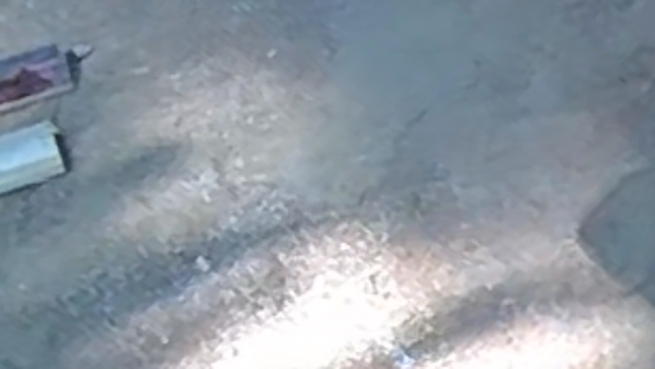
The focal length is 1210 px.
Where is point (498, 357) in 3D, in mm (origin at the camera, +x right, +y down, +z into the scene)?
(77, 78, 553)

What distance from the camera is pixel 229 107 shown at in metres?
0.660

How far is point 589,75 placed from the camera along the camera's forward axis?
66.4 cm

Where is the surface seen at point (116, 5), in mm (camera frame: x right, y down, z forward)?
(-129, -109, 743)

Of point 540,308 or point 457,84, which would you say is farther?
point 457,84

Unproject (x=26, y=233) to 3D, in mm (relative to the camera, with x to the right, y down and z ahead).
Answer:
(-154, 25, 615)

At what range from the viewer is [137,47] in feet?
2.342

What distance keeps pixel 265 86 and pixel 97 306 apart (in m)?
0.163

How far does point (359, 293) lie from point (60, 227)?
15.8cm

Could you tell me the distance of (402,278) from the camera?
0.587 metres

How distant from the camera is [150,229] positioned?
608 millimetres

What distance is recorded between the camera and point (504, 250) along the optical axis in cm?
58.8

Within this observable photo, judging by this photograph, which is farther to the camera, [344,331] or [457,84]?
[457,84]

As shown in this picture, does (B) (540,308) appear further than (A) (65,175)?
No

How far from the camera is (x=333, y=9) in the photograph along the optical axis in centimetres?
71.0

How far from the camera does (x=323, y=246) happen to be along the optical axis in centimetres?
60.0

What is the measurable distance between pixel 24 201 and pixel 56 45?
0.121m

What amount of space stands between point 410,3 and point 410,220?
15.5 cm

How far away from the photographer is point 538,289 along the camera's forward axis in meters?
0.569

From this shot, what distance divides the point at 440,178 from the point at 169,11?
0.705 feet

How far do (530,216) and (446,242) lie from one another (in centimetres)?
4.4
